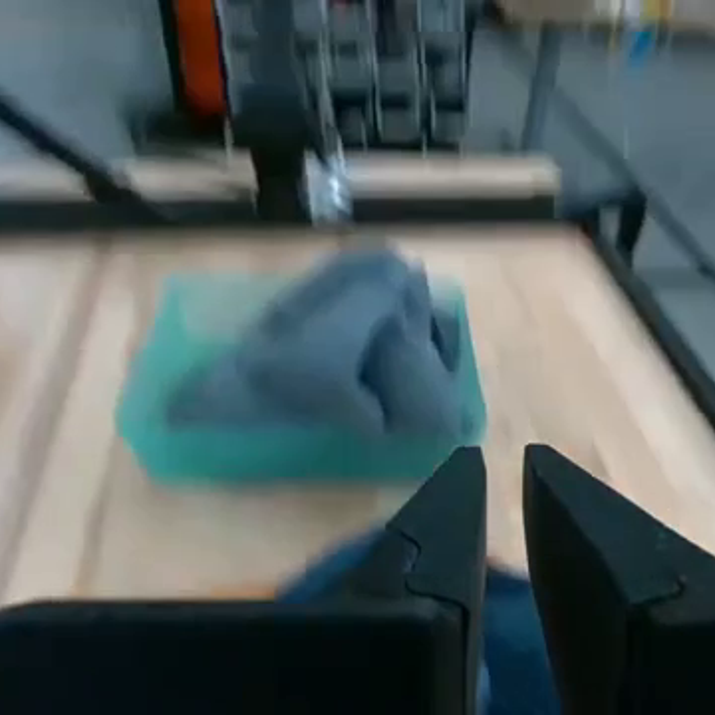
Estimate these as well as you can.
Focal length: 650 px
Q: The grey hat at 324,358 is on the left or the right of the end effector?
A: left
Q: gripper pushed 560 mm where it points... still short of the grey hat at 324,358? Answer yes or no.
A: no
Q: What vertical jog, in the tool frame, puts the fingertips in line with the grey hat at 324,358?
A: down by 91 mm
